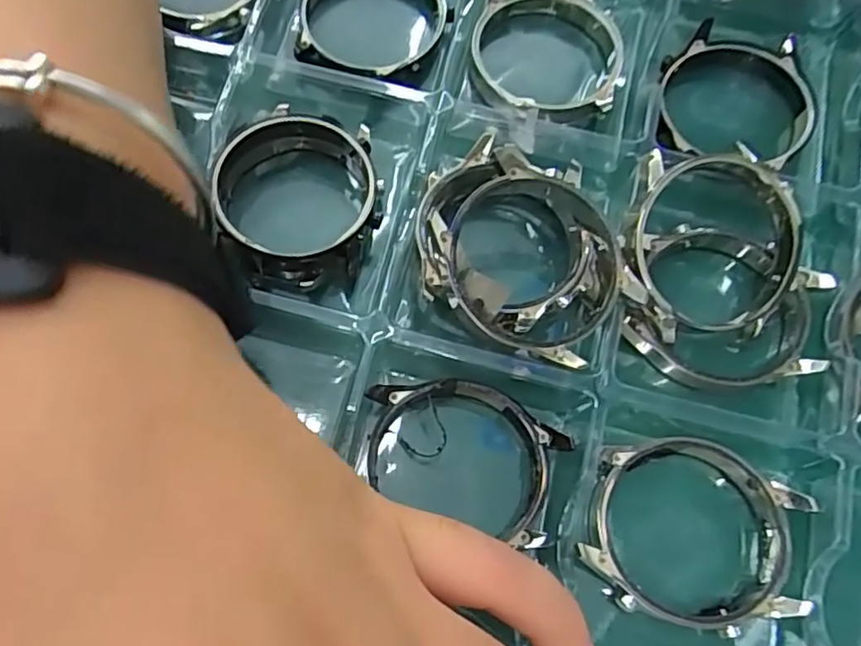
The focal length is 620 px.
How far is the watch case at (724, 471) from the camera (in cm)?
15.6
